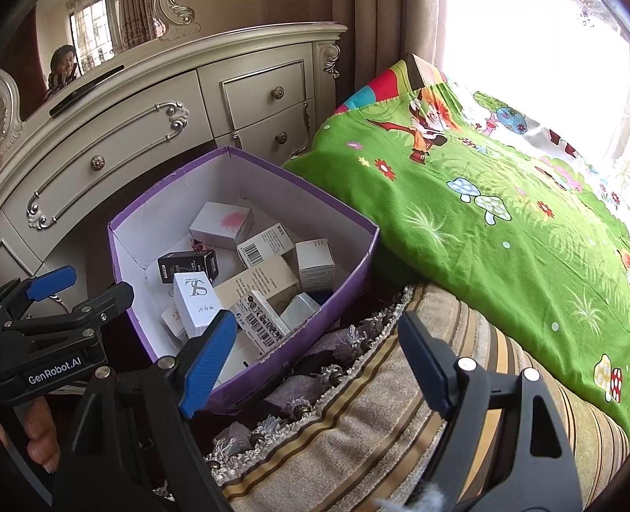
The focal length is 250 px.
| pixel 500,90/pixel 205,88 closer to camera | pixel 205,88 |
| pixel 233,284 distance to camera (m) | 0.28 |
| farther of pixel 355,202 and pixel 242,73 | pixel 242,73 |
| true distance pixel 233,284 to pixel 242,73 (m) | 0.37 |
| est. distance pixel 179,60 to pixel 205,88 (m) | 0.08 |
| measured depth of pixel 179,60 (m) | 0.26 |
